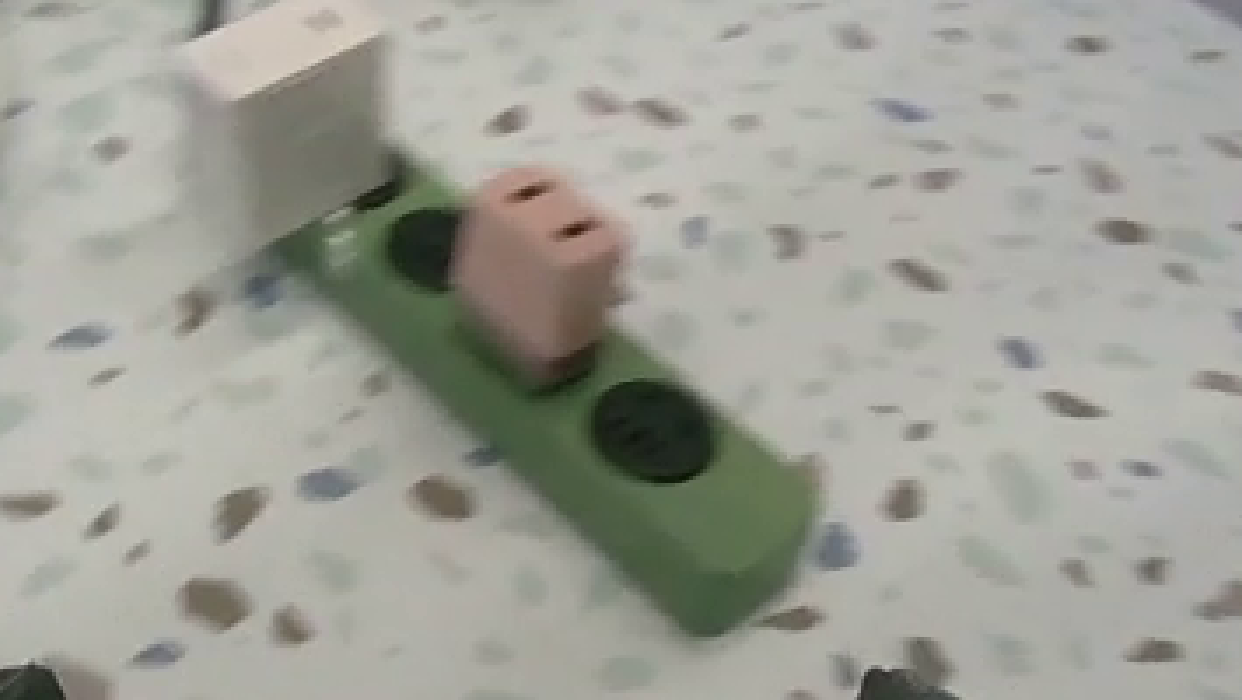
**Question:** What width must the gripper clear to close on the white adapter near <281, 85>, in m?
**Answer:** 0.062 m.

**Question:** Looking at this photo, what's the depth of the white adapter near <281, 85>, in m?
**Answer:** 0.363 m.

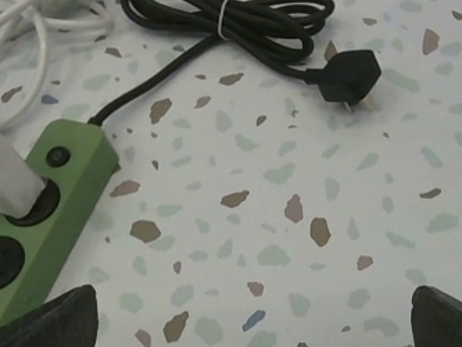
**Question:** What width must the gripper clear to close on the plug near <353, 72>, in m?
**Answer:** 0.040 m.

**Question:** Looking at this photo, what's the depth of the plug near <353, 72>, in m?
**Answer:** 0.352 m.

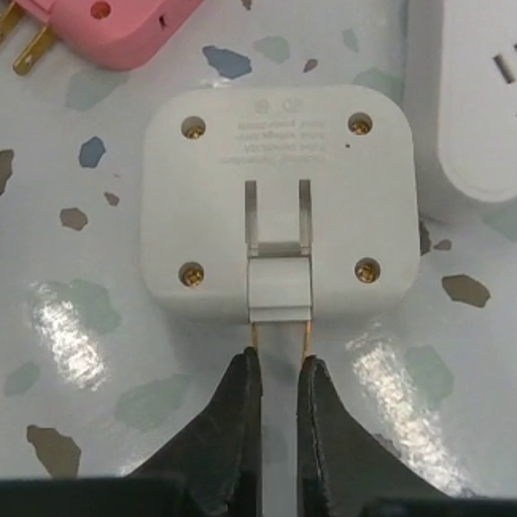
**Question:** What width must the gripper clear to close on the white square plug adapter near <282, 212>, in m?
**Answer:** 0.063 m.

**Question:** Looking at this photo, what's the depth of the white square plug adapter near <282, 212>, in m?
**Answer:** 0.144 m.

